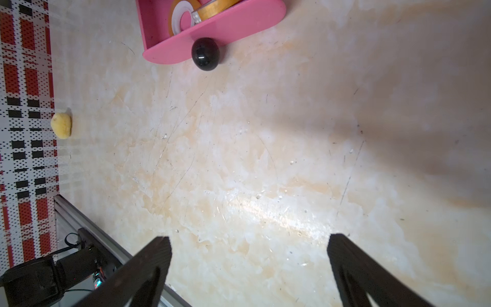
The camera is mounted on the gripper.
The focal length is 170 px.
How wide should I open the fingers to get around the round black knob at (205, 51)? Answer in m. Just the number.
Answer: 0.029
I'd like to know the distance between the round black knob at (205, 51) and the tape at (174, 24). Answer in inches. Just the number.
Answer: 3.3
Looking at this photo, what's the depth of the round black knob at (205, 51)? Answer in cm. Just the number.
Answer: 17.9
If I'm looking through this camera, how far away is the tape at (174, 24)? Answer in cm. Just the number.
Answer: 21.9
